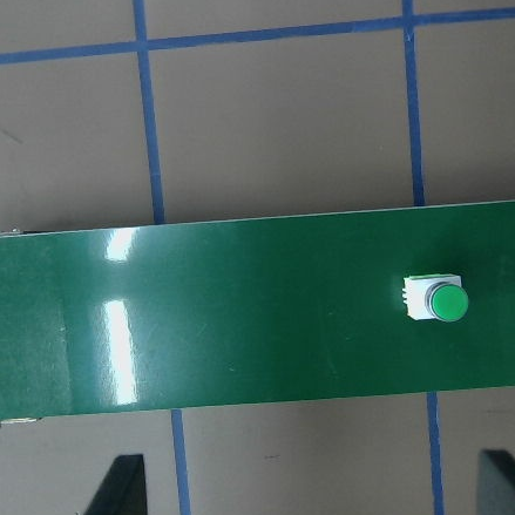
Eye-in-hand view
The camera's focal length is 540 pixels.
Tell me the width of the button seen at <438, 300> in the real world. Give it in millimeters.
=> 26 millimeters
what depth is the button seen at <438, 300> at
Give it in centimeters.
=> 37.8 centimeters
